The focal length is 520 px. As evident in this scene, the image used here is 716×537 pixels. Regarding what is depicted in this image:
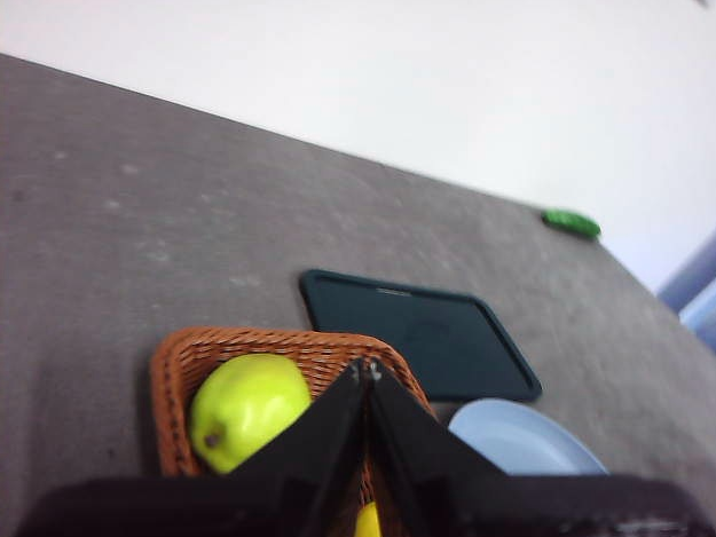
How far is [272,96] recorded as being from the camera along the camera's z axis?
29.66 inches

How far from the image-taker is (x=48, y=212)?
45.5 centimetres

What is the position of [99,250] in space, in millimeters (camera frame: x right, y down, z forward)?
(-220, -16, 448)

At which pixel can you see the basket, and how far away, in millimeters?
(175, 374), 311 millimeters

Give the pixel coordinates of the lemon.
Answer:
[370, 527]

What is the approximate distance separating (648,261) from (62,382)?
4.582 feet

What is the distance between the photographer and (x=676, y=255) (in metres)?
1.38

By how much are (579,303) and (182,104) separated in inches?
26.34

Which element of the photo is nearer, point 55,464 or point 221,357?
point 55,464

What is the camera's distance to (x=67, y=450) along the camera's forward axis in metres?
0.31

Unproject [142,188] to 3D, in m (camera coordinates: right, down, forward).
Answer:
(-0.221, -0.083, 0.542)

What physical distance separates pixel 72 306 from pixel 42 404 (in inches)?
3.48

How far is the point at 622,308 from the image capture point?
90.4 centimetres

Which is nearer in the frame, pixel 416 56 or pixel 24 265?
pixel 24 265

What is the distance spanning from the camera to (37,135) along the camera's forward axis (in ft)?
1.73

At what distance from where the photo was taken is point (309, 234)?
62.1cm

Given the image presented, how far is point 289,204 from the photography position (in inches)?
25.78

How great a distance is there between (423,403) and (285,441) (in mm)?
320
